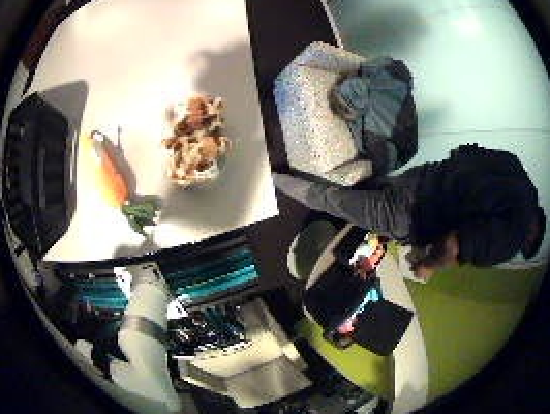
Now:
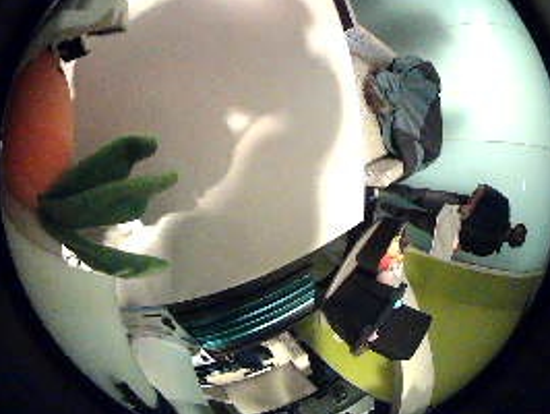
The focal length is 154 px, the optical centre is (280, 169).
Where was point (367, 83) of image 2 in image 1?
[330, 94]
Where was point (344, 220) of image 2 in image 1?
[257, 211]
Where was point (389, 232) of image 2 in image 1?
[364, 228]
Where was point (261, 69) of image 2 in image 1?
hidden
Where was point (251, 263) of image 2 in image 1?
[194, 230]
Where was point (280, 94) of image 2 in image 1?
hidden
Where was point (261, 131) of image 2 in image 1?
hidden
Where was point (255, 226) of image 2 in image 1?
[194, 210]
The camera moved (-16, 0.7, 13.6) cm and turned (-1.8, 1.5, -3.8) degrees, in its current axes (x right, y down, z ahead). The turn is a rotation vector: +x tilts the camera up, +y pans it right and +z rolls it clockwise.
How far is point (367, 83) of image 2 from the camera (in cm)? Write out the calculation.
In image 1: (330, 94)
Lens distortion: too large to triangulate
Depth ≈ 72.5 cm
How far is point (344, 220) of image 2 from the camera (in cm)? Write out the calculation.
In image 1: (257, 211)
Lens distortion: small
Corrected for the turn = (257, 211) rotated by (1.8, -1.5, 3.8) degrees = (250, 204)
Parallax in x = 250 - 344 = -94 px
Pixels from centre = 250 - 280 = -30 px
Depth = (focal length · move right - pixels from centre · move ahead) / parallax = (154 · (-16) - (-30) · 13.6) / (-94) = (-2464 - (-408)) / (-94) = -2056 / (-94) = 21.9 cm
